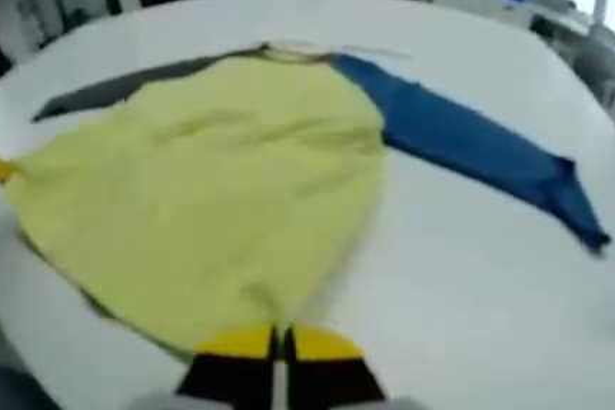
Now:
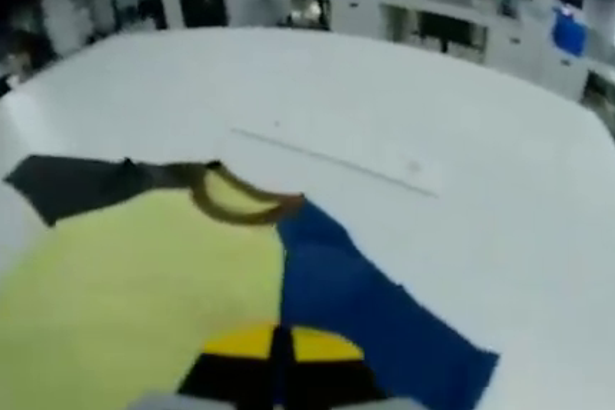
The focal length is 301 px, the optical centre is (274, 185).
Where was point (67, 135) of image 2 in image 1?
[88, 76]
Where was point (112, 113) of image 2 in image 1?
[128, 55]
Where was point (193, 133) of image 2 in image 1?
[217, 48]
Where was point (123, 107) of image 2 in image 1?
[138, 50]
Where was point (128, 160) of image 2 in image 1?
[170, 66]
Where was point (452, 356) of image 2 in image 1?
[456, 115]
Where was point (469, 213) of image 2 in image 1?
[436, 64]
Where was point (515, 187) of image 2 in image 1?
[466, 56]
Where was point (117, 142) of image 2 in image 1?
[148, 64]
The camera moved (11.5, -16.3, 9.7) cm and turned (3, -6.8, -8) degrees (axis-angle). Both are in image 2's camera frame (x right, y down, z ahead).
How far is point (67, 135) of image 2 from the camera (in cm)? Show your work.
Match in image 1: (88, 76)
Lens distortion: too large to triangulate
Estimated depth ≈ 51.2 cm
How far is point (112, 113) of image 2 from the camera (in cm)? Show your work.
Match in image 1: (128, 55)
Lens distortion: too large to triangulate
Estimated depth ≈ 55.4 cm
